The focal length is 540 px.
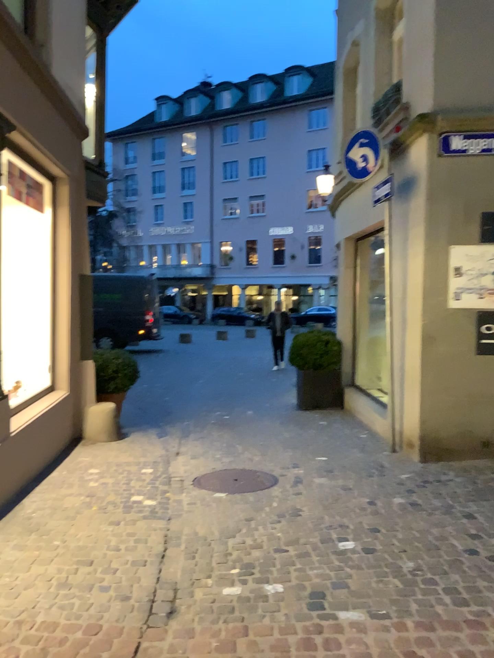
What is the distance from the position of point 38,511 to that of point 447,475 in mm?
3187

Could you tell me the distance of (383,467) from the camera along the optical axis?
4.73 metres

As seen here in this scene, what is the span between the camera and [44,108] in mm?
4602

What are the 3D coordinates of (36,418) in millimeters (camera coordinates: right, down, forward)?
(-1753, 812, 4535)

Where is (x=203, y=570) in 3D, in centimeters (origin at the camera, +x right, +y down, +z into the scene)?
(-23, 134, 293)

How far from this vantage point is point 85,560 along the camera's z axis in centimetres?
303

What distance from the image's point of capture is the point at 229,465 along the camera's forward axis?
497 centimetres

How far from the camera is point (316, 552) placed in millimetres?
3084

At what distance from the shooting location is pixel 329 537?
130 inches

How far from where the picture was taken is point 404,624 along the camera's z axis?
236cm

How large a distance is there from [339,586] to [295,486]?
1652 mm

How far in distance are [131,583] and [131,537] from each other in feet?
2.03

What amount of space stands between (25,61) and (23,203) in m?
1.16

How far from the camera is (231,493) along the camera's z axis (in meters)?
4.22

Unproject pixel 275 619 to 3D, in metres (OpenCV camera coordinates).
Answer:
(0.13, 1.33, 2.43)

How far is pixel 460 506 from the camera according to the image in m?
3.77
